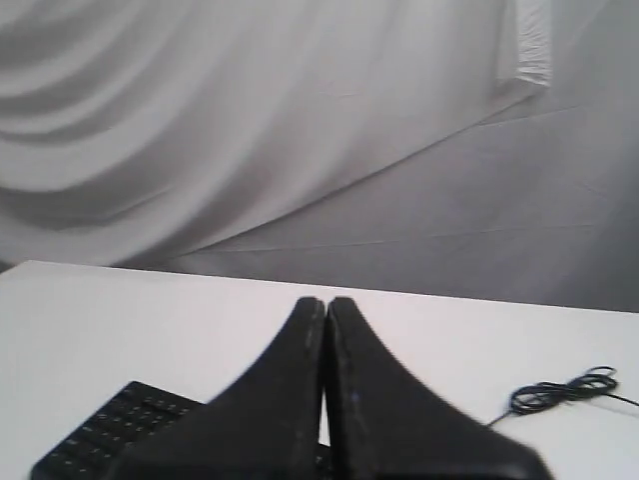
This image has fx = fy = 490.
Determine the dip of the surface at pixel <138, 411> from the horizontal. ~2 deg.
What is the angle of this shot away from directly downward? ~66 deg.
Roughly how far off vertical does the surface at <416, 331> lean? ~90 deg.
